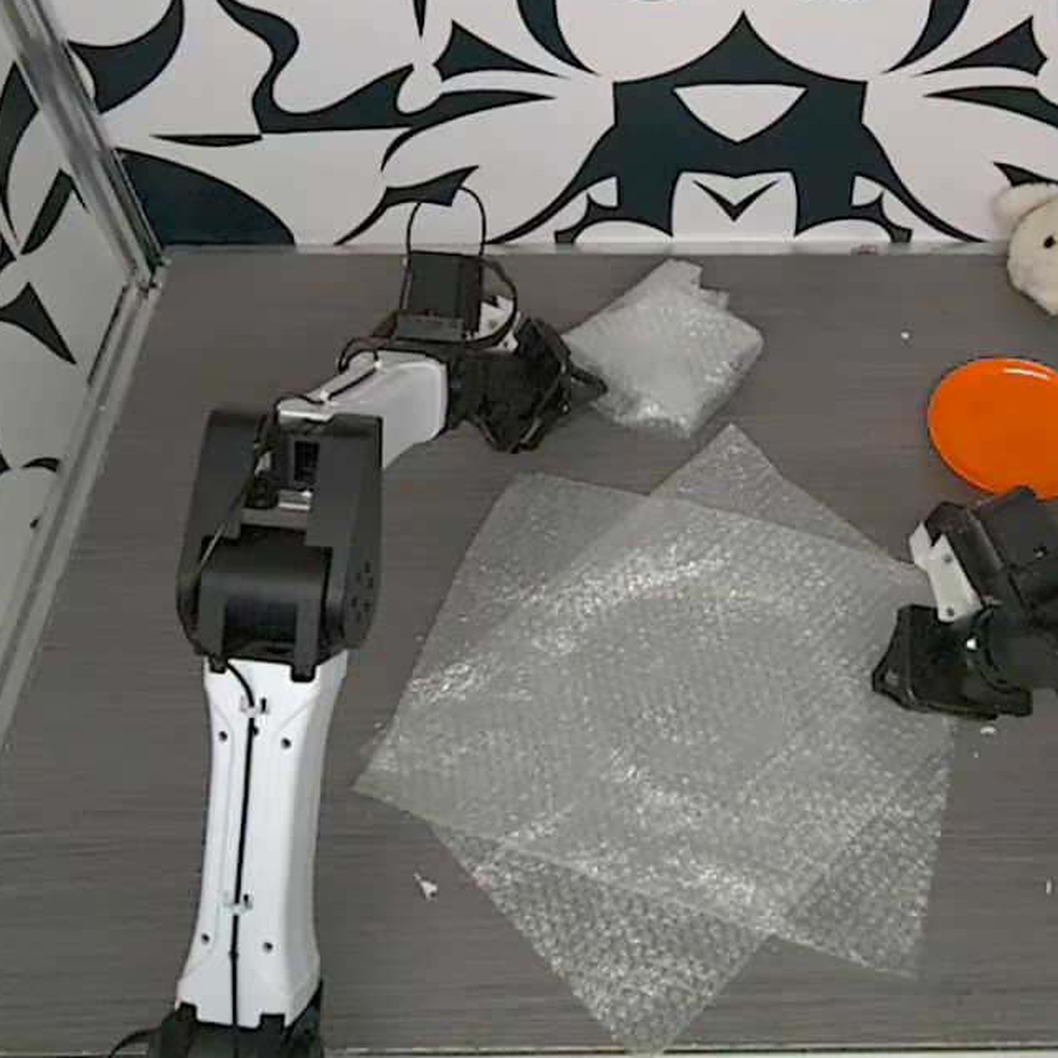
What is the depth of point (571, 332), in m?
1.121
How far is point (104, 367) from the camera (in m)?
1.213
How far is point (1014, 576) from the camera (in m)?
0.749
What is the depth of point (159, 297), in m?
1.216
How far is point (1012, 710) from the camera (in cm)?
85.5
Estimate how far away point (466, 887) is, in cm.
85.3
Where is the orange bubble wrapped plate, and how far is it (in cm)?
(1019, 428), 108.8 cm
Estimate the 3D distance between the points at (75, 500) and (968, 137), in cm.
87.0
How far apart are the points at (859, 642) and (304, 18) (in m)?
0.694
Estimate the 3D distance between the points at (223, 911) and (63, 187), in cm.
74.6
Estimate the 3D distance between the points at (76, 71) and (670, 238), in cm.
56.3
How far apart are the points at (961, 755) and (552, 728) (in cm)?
29.8
